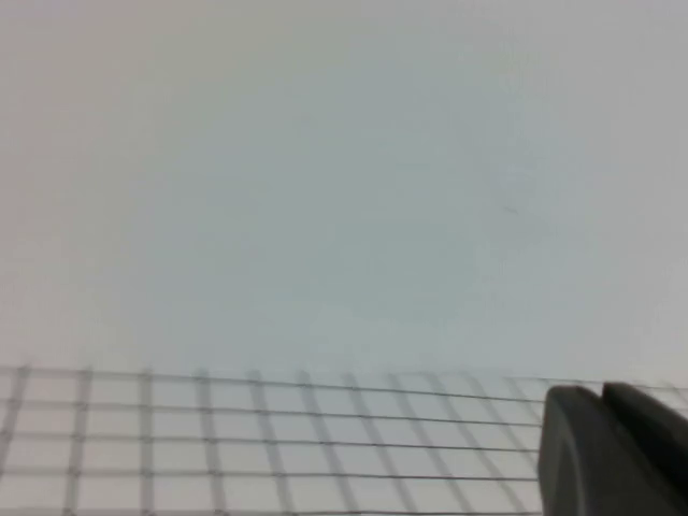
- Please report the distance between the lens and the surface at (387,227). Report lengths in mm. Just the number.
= 646
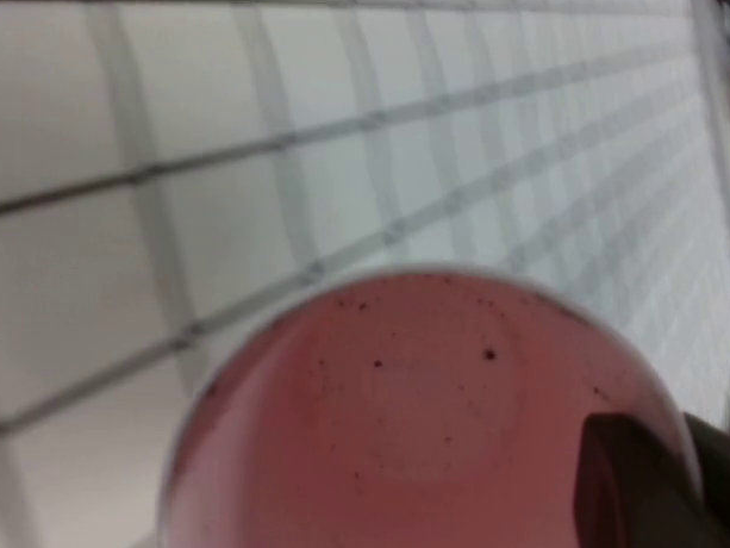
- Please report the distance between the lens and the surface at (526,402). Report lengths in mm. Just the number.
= 147
